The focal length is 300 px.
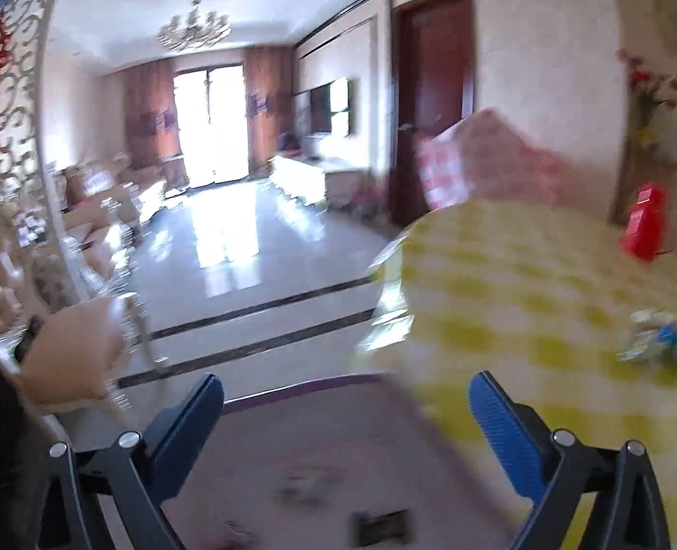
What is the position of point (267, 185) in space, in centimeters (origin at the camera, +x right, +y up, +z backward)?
(-114.7, 144.5, -456.6)

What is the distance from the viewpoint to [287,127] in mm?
4783

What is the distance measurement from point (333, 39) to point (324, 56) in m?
0.36

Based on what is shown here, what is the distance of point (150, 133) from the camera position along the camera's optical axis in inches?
148.93

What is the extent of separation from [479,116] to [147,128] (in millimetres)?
4844

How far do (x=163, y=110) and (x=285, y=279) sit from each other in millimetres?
4098

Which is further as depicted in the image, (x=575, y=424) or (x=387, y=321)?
(x=387, y=321)

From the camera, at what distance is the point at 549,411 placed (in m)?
0.21

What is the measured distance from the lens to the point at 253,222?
3.07 meters

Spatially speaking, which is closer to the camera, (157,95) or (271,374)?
(271,374)

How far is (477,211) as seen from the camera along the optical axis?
2.540 ft

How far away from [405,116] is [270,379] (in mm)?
2395

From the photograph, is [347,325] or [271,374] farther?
[347,325]

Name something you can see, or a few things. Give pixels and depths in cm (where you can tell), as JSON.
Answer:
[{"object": "red box", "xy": [644, 223]}, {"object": "tray", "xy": [300, 458], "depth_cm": 29.1}]

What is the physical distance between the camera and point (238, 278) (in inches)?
79.84

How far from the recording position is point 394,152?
2.61 metres

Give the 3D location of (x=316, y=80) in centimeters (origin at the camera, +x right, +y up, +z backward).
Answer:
(-33.7, 284.6, -369.4)

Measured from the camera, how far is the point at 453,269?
1.527 feet
